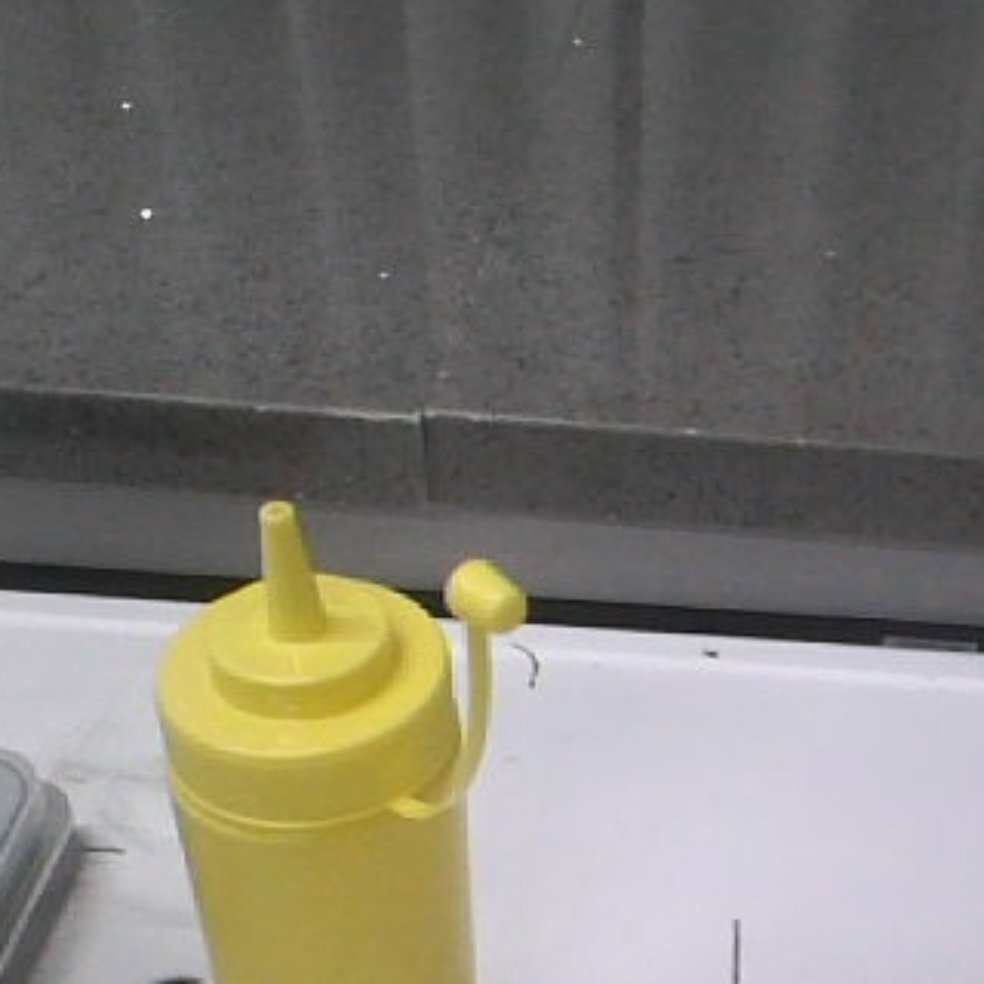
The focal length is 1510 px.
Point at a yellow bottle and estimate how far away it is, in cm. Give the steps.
Pixel: (321, 757)
Edges: (182, 843), (467, 870)
Span in pixels = sqrt((467 - 182)^2 + (870 - 843)^2) = 286 px
Real span ≈ 6.2 cm
Depth = focal length * real span / span in pixels = 1510 * 6.2 / 286 = 32.7 cm
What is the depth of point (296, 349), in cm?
56.9
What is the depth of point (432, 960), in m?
0.354
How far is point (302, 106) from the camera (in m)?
0.765
